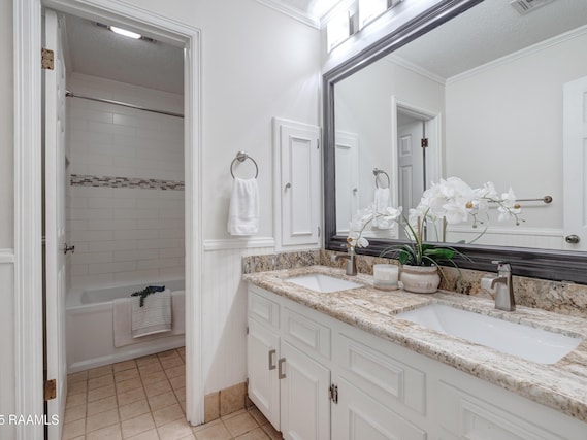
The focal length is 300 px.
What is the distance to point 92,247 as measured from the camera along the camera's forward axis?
2.86 metres

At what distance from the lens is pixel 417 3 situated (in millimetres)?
1434

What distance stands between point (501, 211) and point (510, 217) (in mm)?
37

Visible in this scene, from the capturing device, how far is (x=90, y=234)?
285 cm

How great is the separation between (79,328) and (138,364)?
1.68ft

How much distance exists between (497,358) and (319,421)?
2.49ft

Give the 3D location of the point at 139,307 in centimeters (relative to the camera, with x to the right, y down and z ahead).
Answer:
(-125, 72, 244)

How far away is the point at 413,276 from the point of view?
1266 mm

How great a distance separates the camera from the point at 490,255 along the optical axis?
1186mm

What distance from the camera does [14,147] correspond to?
4.13 ft

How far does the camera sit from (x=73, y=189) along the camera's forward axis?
2.76 meters

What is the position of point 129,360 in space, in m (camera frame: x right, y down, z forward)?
(-1.32, 1.13, 2.41)

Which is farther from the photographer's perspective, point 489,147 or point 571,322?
point 489,147

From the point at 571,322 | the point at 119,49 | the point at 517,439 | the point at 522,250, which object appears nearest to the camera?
the point at 517,439

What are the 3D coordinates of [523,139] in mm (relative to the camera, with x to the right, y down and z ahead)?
(893, -312, 1143)

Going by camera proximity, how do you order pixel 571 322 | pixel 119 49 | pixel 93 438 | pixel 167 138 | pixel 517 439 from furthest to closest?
pixel 167 138 → pixel 119 49 → pixel 93 438 → pixel 571 322 → pixel 517 439

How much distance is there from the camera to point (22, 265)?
127 cm

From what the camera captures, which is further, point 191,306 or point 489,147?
point 191,306

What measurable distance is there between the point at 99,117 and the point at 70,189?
0.73 meters

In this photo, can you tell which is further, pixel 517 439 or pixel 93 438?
pixel 93 438

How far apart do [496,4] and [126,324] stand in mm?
2996

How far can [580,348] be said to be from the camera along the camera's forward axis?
0.72 meters

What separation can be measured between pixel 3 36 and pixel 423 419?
6.74 feet
